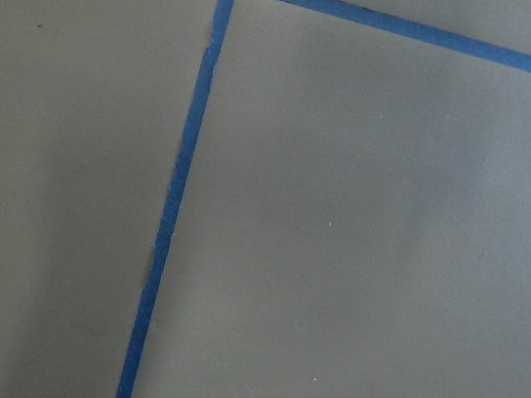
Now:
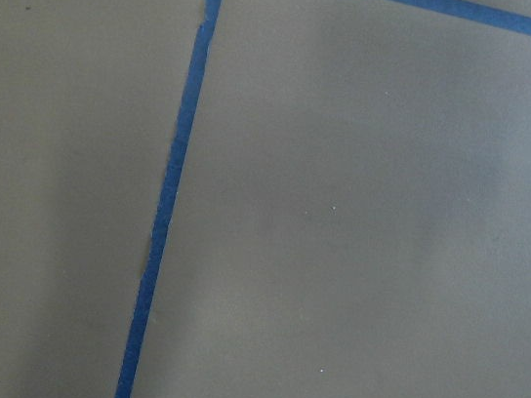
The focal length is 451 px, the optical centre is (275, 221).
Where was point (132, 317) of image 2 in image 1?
[133, 325]
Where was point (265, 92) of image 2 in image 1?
[266, 112]
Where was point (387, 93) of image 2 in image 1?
[381, 117]
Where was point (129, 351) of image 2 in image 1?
[129, 358]
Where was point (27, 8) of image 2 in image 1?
[39, 25]
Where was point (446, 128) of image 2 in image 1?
[436, 151]
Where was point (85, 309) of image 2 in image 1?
[87, 317]
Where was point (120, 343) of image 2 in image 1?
[121, 351]
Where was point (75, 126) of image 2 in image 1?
[83, 140]
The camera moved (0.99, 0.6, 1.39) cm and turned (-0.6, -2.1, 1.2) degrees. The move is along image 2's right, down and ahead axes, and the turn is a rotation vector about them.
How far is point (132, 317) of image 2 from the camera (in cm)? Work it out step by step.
In image 1: (133, 325)
Lens distortion: small
Corrected for the turn = (133, 325) rotated by (0.6, 2.1, -1.2) degrees = (153, 322)
Shift in x = 153 - 132 = 21 px
Pixels from centre = 153 - 275 = -122 px
Depth = (focal length * move right - pixels from centre * move ahead) / shift = (451 * 0.99 - (-122) * 1.39) / 21 = (446.49 - (-169.58)) / 21 = 616.07 / 21 = 29.3 cm
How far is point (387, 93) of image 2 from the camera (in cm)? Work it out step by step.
In image 1: (381, 117)
Lens distortion: small
Corrected for the turn = (381, 117) rotated by (0.6, 2.1, -1.2) degrees = (397, 109)
Shift in y = 109 - 93 = 16 px
Pixels from centre = 109 - 221 = -112 px
Depth = (focal length * move down - pixels from centre * move ahead) / shift = (451 * 0.6 - (-112) * 1.39) / 16 = (270.6 - (-155.68)) / 16 = 426.28 / 16 = 26.6 cm
